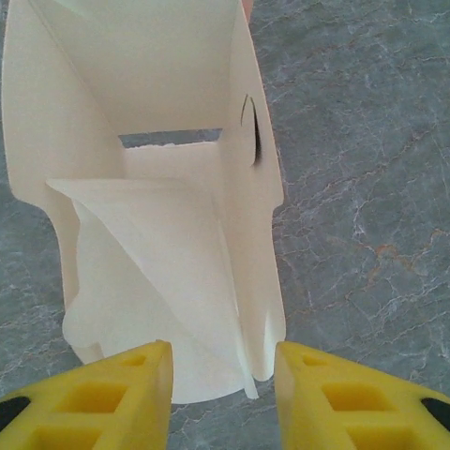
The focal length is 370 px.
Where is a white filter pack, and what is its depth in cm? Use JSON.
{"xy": [127, 75], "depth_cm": 12.6}
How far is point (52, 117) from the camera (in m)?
0.101
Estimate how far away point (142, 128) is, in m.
0.176
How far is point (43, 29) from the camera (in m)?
0.094
